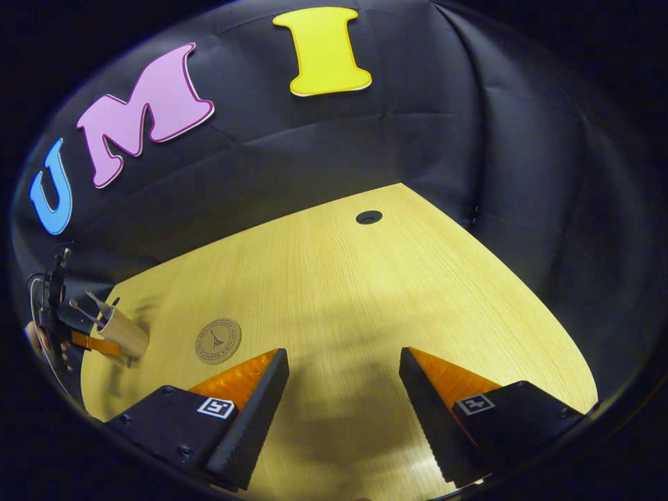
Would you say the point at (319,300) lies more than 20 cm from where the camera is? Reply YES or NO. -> YES.
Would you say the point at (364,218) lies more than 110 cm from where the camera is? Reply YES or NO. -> NO.
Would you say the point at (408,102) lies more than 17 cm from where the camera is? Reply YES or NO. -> YES.
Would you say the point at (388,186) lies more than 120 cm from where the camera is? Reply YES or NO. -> NO.
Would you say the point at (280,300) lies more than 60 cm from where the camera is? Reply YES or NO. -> NO.
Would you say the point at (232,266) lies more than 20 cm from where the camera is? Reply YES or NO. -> YES.
